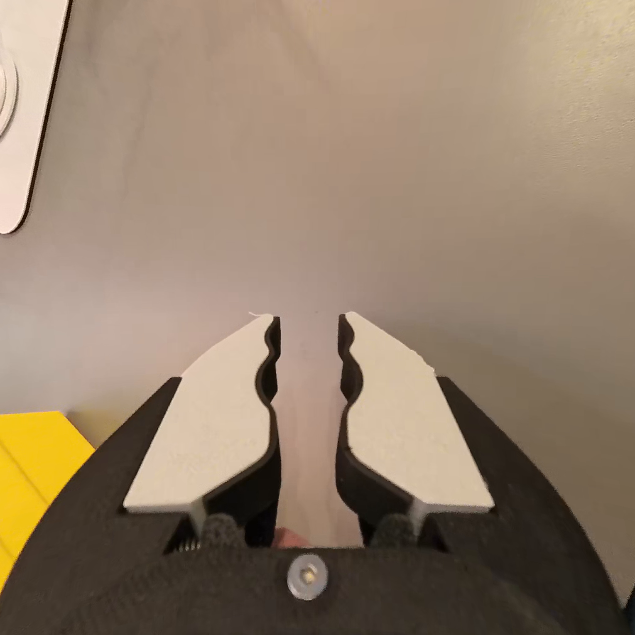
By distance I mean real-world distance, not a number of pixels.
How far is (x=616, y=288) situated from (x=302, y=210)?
0.146 meters

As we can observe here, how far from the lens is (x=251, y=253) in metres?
0.203

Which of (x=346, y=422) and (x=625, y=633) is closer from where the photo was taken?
(x=625, y=633)

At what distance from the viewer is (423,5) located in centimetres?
17.7

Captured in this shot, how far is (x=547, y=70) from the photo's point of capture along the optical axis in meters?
0.153

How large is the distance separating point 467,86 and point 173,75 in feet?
0.631

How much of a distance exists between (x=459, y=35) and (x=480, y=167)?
6.4 cm

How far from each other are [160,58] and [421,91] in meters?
0.189

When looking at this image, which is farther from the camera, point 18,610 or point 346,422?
point 346,422

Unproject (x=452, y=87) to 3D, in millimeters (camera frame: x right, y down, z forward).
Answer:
(63, -106, 167)

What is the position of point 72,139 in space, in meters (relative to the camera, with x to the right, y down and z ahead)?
(-0.200, -0.142, 0.280)

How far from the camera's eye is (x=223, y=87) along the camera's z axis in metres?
0.222

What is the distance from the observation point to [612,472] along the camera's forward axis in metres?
0.127

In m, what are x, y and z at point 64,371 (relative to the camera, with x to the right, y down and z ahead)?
(-0.205, 0.045, 0.263)

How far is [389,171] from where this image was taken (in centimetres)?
17.5

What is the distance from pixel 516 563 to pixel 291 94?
0.228 meters

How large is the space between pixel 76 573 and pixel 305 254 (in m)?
0.162

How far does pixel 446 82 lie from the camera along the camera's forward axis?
169mm

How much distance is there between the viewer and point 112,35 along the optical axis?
10.57 inches

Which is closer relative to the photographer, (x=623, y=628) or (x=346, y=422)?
(x=623, y=628)

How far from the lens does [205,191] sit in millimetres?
221
